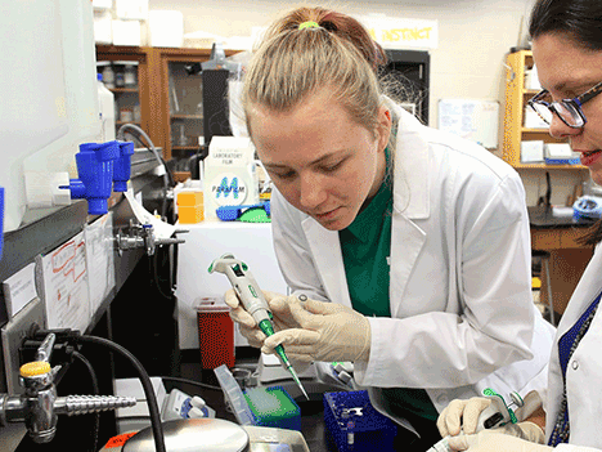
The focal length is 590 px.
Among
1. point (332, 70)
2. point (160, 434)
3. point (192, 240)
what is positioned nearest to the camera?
point (160, 434)

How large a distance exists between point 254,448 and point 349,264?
59 centimetres

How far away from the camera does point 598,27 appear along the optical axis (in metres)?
0.69

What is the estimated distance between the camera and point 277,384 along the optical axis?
149cm

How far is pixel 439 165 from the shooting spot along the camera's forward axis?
1.25m

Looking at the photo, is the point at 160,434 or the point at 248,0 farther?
the point at 248,0

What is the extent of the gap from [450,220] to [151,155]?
1.75 meters

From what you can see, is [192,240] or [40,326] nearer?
[40,326]

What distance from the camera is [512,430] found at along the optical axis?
969mm

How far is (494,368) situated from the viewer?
1.23 metres

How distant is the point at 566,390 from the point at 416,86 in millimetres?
2980

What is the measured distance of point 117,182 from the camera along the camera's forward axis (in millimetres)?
1086

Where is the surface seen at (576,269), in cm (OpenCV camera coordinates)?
(217, 35, 442)

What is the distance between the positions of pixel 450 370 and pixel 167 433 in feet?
2.01

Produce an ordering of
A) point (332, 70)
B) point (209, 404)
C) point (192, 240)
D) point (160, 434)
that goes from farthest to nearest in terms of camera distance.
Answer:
point (192, 240) > point (209, 404) > point (332, 70) > point (160, 434)

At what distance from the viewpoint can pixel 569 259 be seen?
14.7 feet

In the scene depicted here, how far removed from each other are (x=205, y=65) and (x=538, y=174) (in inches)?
162

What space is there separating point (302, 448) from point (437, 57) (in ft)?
18.5

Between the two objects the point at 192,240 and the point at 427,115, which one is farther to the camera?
the point at 427,115

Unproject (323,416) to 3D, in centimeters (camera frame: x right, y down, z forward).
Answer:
(5, 41, 128)

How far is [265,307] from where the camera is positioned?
1163 millimetres

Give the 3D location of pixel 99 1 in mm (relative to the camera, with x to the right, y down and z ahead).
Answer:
(-1511, -1710, 4792)

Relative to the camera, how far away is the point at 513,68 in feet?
18.6
